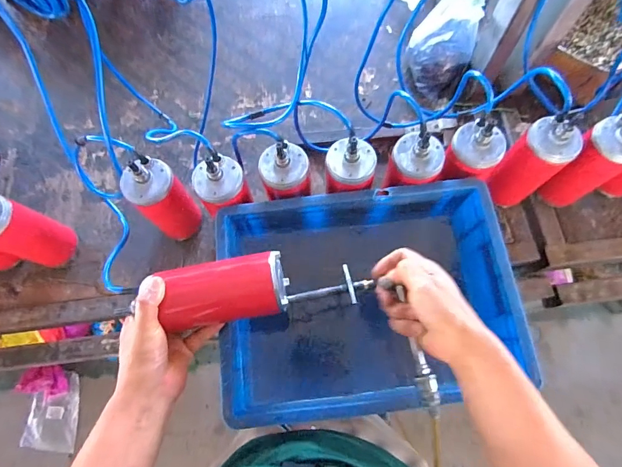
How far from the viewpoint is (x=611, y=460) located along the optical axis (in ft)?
3.761

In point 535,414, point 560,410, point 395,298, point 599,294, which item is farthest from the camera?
point 560,410

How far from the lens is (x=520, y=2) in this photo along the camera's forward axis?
557 millimetres

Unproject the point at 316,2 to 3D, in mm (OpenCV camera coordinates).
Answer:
(13, -543, 868)

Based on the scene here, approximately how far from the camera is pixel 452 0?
685 mm

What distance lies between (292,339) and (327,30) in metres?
0.678

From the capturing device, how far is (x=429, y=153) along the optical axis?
0.529 m

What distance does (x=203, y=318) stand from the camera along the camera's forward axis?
476 mm

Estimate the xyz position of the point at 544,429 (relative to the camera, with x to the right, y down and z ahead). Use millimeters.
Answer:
(218, 182, 344)

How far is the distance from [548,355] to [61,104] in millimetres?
1615

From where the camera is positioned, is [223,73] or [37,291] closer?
[37,291]

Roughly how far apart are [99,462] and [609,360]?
158.6cm

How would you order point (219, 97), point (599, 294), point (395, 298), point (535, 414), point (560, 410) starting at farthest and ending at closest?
point (560, 410) → point (219, 97) → point (599, 294) → point (395, 298) → point (535, 414)

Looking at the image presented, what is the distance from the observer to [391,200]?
552 millimetres

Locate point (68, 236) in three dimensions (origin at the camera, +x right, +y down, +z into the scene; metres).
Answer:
(-0.423, 0.005, 0.643)

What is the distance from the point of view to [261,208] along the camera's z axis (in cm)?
55.0

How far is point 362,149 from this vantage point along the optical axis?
54.2 centimetres

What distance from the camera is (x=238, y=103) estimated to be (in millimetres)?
772

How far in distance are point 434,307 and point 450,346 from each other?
47 millimetres

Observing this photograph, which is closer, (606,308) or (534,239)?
(534,239)

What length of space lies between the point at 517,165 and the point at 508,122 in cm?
17.7

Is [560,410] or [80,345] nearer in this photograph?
[80,345]

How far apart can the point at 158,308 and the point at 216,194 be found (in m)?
0.180
